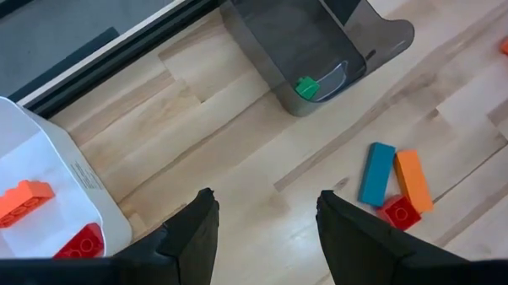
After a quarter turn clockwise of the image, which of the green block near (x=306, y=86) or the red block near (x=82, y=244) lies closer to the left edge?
the red block

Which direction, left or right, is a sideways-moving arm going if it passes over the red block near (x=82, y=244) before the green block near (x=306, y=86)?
right

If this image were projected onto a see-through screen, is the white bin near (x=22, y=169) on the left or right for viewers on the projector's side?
left

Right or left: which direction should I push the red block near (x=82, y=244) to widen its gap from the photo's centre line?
left

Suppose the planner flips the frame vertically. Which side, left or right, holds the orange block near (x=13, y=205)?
left

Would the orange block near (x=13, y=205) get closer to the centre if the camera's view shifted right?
no

